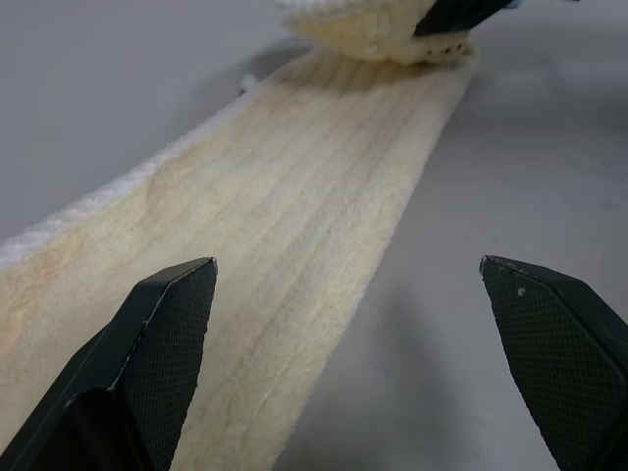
The spot at pixel x=438, y=350 appears at a camera distance of 12.6 cm.
In the depth comparison of the spot at pixel x=354, y=197 and the spot at pixel x=545, y=350, the closer one is the spot at pixel x=545, y=350.
The camera sees the spot at pixel x=384, y=162 at a depth of 19.0 cm.
Relative to the spot at pixel x=608, y=205, the spot at pixel x=443, y=130 is further back by 4.3 cm.
Taking depth into account, the spot at pixel x=443, y=130 and the spot at pixel x=354, y=197 are 8.0 cm apart.
The straight-line distance between the spot at pixel x=384, y=162 and the spot at pixel x=608, y=205 is 10.1 cm.
In this image, the depth of the spot at pixel x=479, y=440 is roughly 10.7 cm.
Between the spot at pixel x=479, y=440 and the spot at pixel x=545, y=350, the distance is 4.7 cm.
